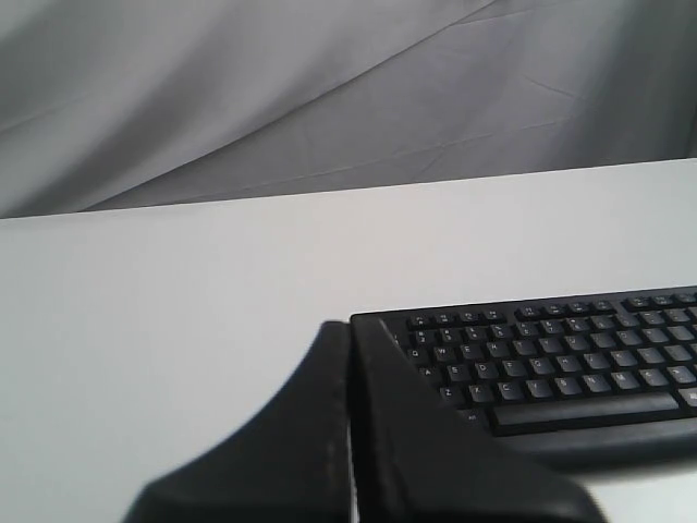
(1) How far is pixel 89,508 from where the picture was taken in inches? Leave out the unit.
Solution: 12.2
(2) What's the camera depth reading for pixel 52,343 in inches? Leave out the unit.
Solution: 17.1
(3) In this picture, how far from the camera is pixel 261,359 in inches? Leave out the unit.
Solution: 16.1
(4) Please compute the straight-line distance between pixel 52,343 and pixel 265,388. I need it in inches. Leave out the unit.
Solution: 7.3
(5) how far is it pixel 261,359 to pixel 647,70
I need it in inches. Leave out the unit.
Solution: 37.6
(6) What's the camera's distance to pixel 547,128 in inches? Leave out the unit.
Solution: 41.6
